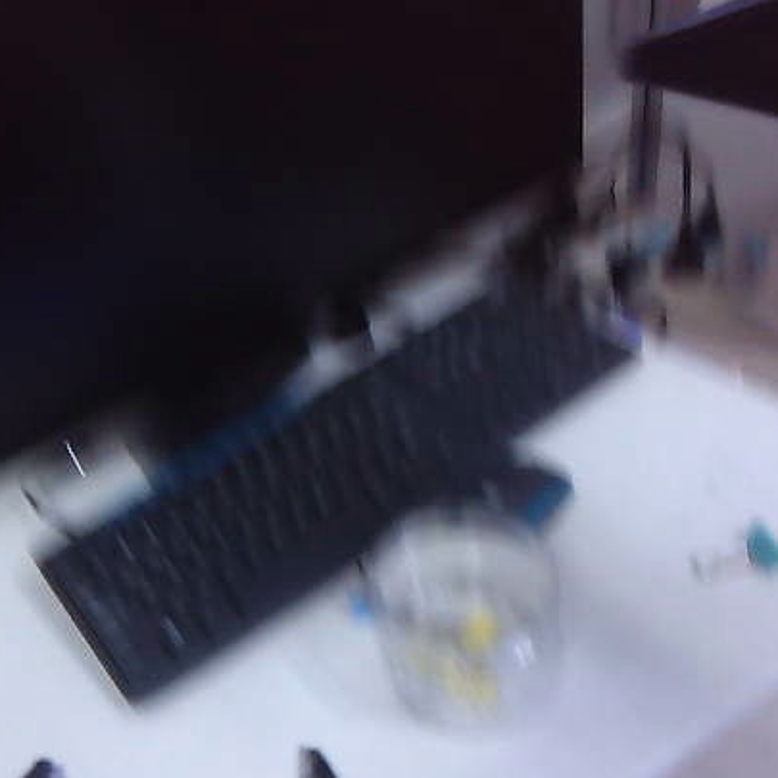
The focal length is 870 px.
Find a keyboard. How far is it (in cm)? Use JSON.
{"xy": [177, 577], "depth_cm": 55.0}
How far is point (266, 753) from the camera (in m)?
0.476
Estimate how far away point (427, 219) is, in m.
0.656
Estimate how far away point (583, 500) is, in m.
0.566
